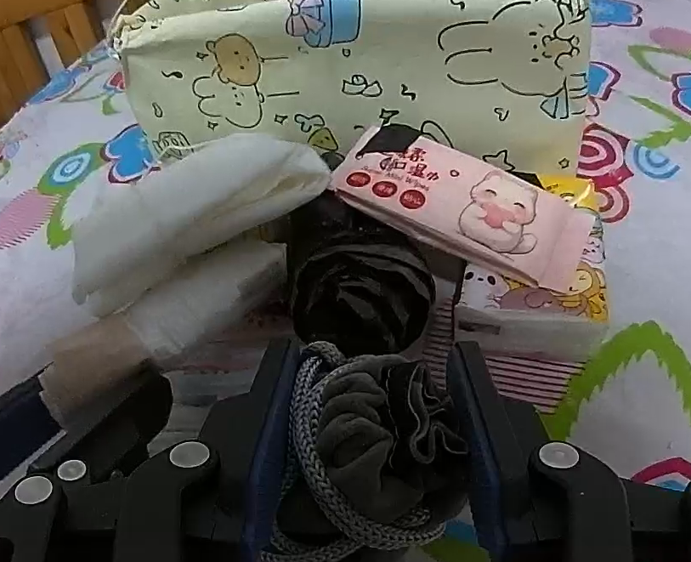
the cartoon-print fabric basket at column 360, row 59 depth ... 7.1 inches
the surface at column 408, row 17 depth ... 6.4 inches
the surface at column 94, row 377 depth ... 5.1 inches
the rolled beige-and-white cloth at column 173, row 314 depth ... 5.9 inches
